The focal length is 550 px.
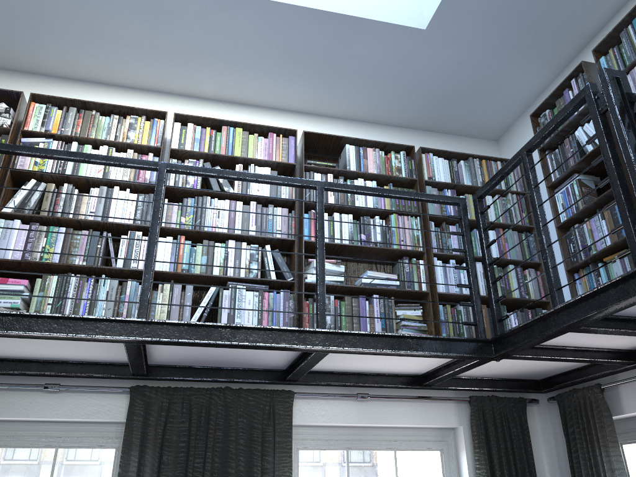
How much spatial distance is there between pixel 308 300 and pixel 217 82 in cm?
177

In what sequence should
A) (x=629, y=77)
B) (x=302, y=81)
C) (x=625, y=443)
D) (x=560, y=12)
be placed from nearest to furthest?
(x=629, y=77) < (x=625, y=443) < (x=560, y=12) < (x=302, y=81)

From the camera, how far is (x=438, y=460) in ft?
11.7

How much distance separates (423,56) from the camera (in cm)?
382

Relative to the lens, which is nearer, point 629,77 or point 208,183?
point 629,77

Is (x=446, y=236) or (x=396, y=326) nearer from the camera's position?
(x=396, y=326)

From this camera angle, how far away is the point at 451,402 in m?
3.61

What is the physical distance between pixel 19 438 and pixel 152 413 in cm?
74

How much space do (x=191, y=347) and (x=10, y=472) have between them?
124 centimetres

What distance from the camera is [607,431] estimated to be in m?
3.11

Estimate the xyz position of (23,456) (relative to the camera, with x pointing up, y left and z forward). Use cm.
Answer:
(-132, 162, 302)

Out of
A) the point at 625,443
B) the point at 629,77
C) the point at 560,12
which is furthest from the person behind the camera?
the point at 560,12

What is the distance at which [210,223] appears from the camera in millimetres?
3457

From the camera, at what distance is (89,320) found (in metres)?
2.39

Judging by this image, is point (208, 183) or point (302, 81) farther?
point (302, 81)

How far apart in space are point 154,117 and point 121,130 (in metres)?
0.25

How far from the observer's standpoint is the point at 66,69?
3.90m

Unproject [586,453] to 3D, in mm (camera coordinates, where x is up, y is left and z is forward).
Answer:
(-1383, -1566, 3208)

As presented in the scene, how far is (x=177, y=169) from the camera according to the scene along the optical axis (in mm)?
2825

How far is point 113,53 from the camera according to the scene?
3761 millimetres

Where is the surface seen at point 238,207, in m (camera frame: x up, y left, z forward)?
(0.06, 0.52, 3.57)

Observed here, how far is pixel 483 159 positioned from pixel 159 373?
2810 mm

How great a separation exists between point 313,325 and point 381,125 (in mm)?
1919
